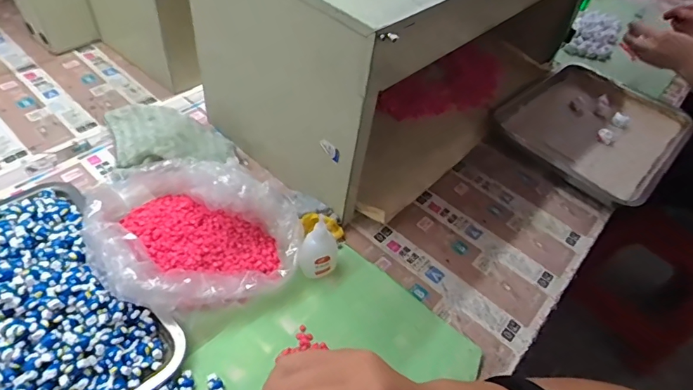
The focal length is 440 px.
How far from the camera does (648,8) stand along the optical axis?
885mm

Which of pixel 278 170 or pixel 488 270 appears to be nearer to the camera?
pixel 488 270

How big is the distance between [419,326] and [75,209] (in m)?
0.429

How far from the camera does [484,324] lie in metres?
0.499

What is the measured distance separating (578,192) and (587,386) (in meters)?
0.343

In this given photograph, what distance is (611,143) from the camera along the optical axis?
69.4cm

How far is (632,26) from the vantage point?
713 millimetres

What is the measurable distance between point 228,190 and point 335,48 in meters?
0.190

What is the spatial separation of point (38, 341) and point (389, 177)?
445mm

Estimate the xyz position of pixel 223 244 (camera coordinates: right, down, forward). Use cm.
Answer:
(-14.3, 5.8, 51.6)

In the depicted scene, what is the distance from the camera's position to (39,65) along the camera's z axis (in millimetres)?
749

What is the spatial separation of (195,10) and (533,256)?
0.528 meters

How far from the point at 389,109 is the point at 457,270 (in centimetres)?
31.0

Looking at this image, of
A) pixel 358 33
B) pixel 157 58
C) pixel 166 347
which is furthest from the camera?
pixel 157 58

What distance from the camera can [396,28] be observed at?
0.822m

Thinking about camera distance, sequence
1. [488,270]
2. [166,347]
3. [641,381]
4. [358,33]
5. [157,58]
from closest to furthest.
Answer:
[358,33], [166,347], [488,270], [157,58], [641,381]

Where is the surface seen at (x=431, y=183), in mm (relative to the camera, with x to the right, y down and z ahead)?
(122, -17, 635)

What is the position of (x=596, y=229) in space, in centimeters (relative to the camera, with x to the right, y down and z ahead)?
(34.1, 4.7, 59.8)

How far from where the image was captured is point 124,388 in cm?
41.7

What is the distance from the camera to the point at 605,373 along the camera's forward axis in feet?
3.900

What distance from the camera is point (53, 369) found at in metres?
0.406

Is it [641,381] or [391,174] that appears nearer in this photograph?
[391,174]

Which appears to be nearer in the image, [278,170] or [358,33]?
[358,33]
